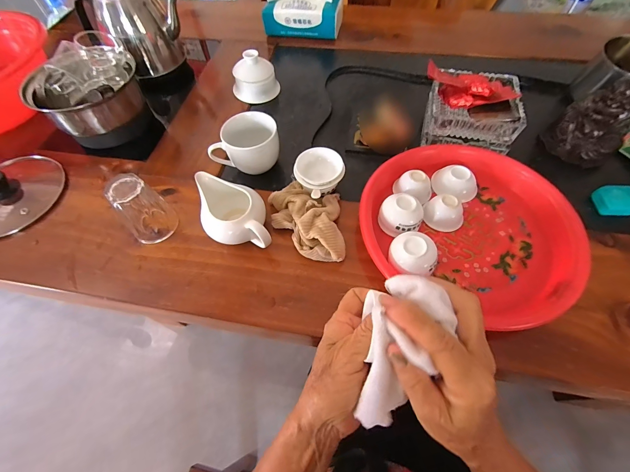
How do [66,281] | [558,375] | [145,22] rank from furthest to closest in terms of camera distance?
[145,22] > [66,281] > [558,375]

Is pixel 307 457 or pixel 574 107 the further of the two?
pixel 574 107

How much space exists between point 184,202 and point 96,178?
0.524 feet

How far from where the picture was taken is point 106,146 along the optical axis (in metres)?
0.49

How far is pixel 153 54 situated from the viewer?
0.55m

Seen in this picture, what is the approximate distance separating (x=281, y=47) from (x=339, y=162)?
1.329 feet

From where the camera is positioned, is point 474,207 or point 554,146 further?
point 554,146

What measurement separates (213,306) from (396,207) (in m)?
0.25

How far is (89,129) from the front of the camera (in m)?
0.47

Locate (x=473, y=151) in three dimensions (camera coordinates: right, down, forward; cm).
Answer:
(22.6, -12.1, 42.5)

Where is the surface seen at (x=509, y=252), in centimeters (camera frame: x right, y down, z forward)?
(23.6, 1.9, 36.5)

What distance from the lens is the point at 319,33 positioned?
2.024 ft

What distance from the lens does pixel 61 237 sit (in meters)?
0.40

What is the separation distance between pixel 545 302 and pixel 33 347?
149.2cm

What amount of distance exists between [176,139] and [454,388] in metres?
0.52

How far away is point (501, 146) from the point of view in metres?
0.43

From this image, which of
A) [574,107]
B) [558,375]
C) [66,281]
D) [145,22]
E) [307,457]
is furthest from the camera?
[145,22]

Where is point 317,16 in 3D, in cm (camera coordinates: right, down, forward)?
(0.5, -44.7, 59.4)

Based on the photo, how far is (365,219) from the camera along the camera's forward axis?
0.37 meters

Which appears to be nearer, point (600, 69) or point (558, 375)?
point (558, 375)

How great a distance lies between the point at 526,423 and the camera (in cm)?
89.1

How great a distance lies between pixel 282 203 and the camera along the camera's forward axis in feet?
1.27

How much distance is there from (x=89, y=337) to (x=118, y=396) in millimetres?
245
